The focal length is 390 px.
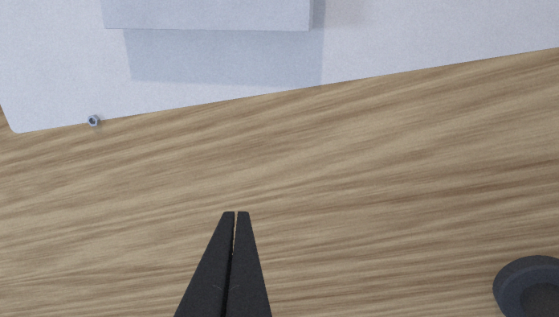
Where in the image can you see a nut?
(91,121)

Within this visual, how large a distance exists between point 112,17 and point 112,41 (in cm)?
5.4

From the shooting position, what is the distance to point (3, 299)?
64.1 centimetres

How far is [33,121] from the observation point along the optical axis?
50.0cm

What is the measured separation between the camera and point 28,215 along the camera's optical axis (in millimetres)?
562

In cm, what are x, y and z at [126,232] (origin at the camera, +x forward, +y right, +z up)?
(54.5, -21.5, -10.3)

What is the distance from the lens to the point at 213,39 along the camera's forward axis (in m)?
0.42

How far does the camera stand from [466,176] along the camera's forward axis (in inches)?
17.30

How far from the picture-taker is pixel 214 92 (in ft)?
1.47

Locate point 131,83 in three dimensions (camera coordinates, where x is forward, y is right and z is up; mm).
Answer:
(458, -176, 89)

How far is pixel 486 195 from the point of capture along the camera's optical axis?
0.44m

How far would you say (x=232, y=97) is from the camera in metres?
0.45

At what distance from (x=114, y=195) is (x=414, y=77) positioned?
0.40 meters

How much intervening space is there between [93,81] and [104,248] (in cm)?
24.5

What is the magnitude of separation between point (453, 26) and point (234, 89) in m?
0.23
